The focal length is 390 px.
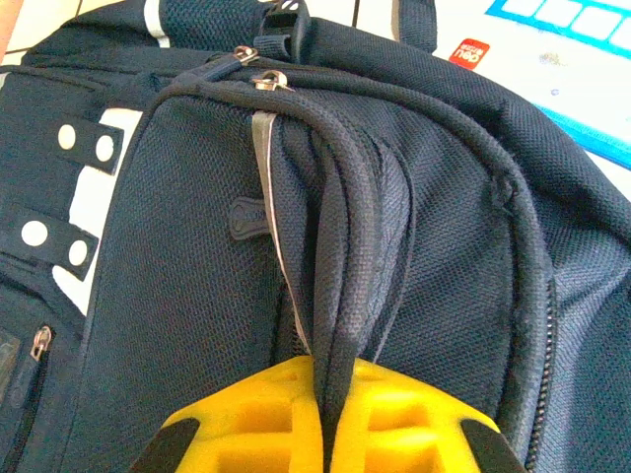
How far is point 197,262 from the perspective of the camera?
0.144m

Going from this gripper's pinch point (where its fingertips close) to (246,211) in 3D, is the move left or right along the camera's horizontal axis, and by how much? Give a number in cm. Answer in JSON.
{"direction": "left", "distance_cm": 2.4}

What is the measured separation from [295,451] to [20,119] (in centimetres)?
27.8

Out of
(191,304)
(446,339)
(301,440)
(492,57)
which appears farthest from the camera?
(492,57)

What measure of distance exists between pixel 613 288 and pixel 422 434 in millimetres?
110

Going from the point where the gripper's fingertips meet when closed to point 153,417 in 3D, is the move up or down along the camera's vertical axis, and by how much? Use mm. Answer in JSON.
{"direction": "down", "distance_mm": 34}

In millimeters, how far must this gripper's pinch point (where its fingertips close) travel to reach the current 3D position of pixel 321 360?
19

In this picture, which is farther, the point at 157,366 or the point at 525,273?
the point at 157,366

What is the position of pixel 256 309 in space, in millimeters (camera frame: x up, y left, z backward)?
(-24, 19, -130)

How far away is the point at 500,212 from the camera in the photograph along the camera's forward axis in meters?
0.119

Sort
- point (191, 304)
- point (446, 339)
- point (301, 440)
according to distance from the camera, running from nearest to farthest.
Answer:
point (301, 440) < point (446, 339) < point (191, 304)

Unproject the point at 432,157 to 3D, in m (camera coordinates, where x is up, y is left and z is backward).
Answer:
(0.027, -0.040, -0.130)

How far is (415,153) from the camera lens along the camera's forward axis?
131mm

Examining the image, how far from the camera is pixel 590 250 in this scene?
12.9 cm

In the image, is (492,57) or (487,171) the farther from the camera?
(492,57)

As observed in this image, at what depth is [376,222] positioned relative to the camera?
0.085 m

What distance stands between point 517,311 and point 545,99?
15.5 cm

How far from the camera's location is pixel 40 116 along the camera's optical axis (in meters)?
0.234

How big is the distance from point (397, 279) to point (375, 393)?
5.0 cm

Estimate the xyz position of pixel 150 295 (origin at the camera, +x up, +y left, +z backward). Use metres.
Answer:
(-0.022, 0.065, -0.155)

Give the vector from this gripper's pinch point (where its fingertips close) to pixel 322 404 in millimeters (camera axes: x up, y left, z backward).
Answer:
(3, 0, 20)

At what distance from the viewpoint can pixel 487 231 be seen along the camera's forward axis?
11.9 cm

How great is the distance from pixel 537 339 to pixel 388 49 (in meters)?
0.121

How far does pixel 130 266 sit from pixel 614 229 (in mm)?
179

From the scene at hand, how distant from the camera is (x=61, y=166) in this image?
0.225m

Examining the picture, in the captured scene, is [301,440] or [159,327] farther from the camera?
[159,327]

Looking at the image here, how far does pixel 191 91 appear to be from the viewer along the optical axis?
151mm
